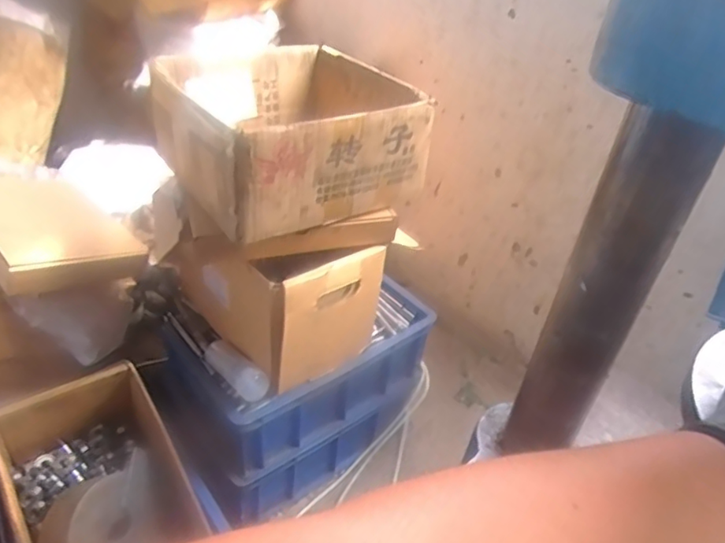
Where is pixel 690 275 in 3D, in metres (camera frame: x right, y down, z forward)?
(0.555, 0.007, 0.934)

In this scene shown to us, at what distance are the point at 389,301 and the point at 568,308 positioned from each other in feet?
1.691

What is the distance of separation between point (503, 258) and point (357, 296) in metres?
0.562

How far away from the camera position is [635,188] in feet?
1.234

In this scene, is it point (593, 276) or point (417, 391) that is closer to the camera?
point (593, 276)

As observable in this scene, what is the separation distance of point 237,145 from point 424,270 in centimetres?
88.0

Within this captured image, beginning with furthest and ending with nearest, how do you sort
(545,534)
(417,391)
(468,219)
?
(468,219)
(417,391)
(545,534)

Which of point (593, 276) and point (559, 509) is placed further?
point (593, 276)

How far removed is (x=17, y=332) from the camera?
763mm

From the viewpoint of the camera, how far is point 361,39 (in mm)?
1273

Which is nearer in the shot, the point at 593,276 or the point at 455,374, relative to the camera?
the point at 593,276

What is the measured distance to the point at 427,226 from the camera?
135.2 centimetres

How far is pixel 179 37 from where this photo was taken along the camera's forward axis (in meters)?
1.310

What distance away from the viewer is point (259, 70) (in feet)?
2.687

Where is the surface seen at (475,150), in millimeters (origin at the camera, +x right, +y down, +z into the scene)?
(241, -257, 1174)

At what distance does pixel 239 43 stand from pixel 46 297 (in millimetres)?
884

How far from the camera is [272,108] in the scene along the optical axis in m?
0.871

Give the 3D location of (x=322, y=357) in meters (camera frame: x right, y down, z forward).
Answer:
(-0.058, 0.126, 0.804)

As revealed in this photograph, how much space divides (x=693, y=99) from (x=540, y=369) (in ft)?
0.875

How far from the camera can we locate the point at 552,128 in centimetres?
104.5

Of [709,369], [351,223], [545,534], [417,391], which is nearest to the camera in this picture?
[545,534]

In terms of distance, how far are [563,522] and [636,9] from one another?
27.5cm

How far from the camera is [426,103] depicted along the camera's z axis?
689 millimetres
